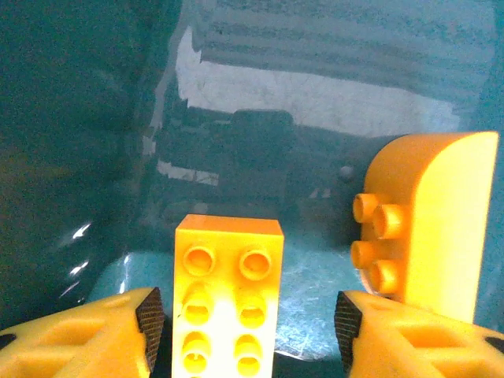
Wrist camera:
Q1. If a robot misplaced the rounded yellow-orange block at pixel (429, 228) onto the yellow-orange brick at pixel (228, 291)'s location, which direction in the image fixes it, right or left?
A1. right

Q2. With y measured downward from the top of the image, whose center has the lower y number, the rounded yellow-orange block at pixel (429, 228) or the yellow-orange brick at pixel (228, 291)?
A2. the rounded yellow-orange block

